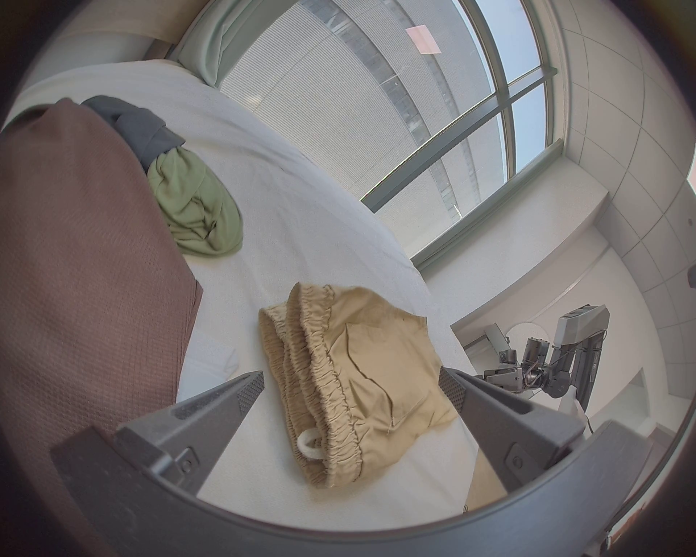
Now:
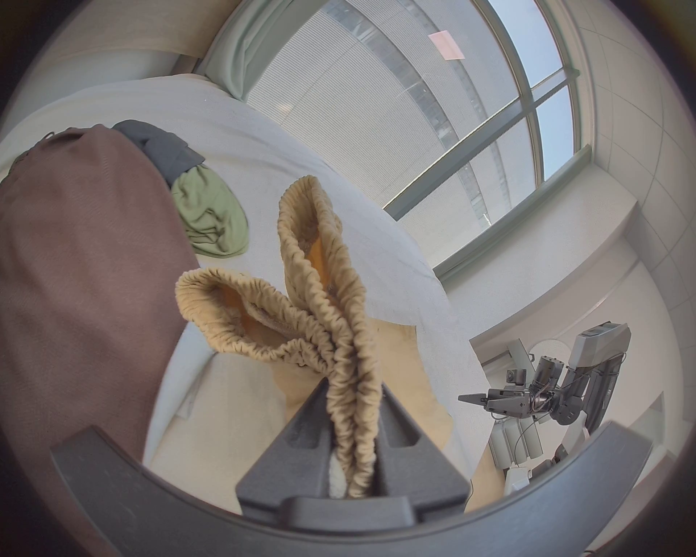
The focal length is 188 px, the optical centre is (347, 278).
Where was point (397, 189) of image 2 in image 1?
[373, 182]
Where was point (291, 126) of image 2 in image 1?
[266, 116]
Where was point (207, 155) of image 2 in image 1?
[187, 138]
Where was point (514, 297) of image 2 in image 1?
[488, 283]
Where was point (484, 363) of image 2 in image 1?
[465, 347]
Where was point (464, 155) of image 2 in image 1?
[439, 149]
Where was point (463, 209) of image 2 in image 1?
[437, 201]
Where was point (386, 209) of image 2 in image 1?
[363, 201]
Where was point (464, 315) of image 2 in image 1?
[441, 303]
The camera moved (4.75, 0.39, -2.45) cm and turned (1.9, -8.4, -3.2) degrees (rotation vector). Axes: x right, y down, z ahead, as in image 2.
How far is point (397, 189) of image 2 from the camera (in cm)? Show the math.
Same point in image 1: (373, 182)
Lens distortion: too large to triangulate
Estimated depth ≈ 140.5 cm
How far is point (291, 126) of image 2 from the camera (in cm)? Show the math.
Same point in image 1: (266, 116)
Lens distortion: too large to triangulate
Estimated depth ≈ 89.2 cm
